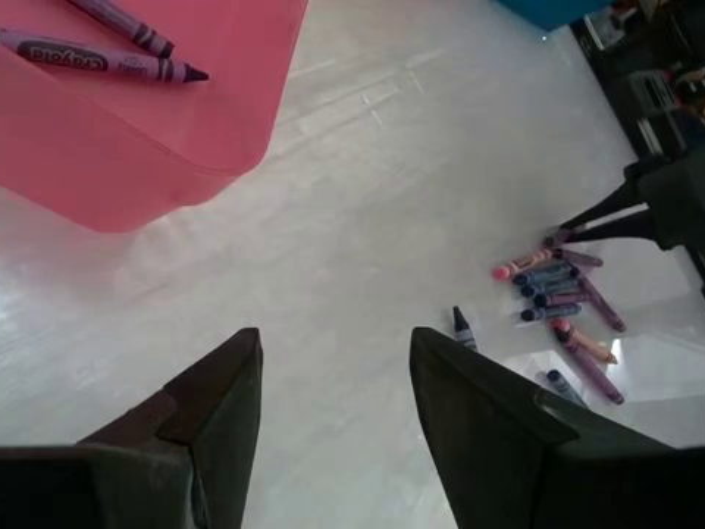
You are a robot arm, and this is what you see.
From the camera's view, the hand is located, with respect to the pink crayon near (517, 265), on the left.
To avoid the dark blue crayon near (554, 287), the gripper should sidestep left.
